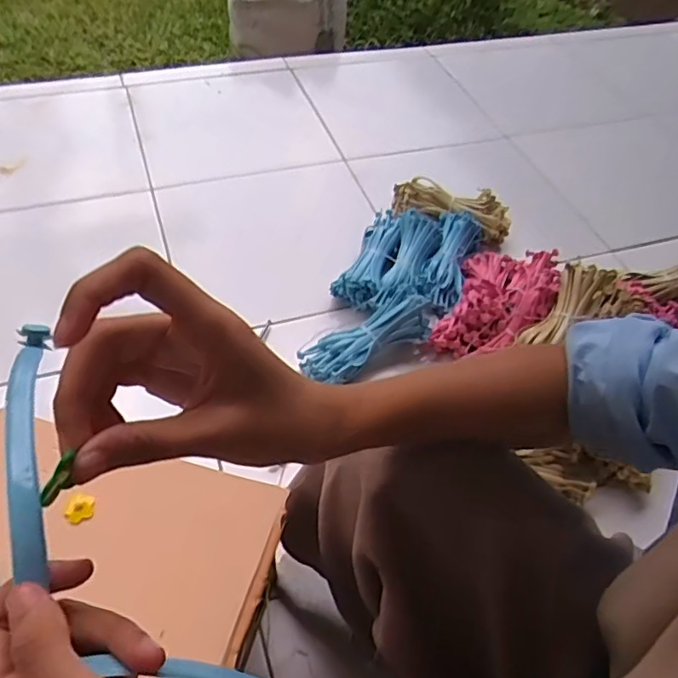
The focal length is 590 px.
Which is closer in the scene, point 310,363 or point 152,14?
point 310,363

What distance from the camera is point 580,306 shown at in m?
0.767

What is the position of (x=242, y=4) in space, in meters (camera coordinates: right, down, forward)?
(-0.265, -0.916, 1.606)

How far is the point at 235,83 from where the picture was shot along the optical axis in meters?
1.342

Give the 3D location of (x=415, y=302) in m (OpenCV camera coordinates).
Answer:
(0.111, -0.053, 0.854)

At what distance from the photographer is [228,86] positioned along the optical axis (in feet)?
4.352

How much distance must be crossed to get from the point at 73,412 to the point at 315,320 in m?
0.714

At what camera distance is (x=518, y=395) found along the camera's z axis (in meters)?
0.336

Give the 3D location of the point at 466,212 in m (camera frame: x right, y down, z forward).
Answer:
(0.222, -0.221, 1.024)

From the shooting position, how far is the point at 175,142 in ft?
4.034

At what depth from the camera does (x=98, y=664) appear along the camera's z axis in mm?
207

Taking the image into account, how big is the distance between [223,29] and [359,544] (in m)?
2.048

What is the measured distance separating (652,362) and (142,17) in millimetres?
2153

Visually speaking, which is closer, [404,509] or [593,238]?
[404,509]

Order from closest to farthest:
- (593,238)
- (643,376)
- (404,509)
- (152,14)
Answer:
(643,376)
(404,509)
(593,238)
(152,14)

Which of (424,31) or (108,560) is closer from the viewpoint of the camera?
(108,560)

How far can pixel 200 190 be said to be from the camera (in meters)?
1.155

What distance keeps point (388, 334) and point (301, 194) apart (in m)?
0.476

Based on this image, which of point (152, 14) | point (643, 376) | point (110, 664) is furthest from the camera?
point (152, 14)

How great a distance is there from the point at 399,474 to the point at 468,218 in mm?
742

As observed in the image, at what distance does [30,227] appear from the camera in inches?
42.07

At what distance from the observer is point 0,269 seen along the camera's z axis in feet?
3.598

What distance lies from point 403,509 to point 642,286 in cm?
73.8
